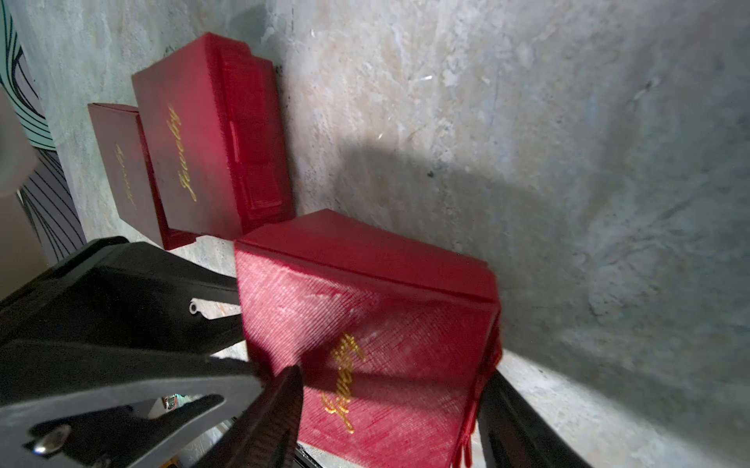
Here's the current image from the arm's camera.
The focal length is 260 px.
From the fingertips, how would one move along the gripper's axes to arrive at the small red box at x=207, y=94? Go 3.1 inches to the left, 3.4 inches up and 2.6 inches forward.
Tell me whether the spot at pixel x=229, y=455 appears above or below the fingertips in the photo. In the photo, the spot at pixel x=229, y=455 is below the fingertips.
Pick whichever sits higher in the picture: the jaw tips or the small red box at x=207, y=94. The small red box at x=207, y=94 is higher in the picture.
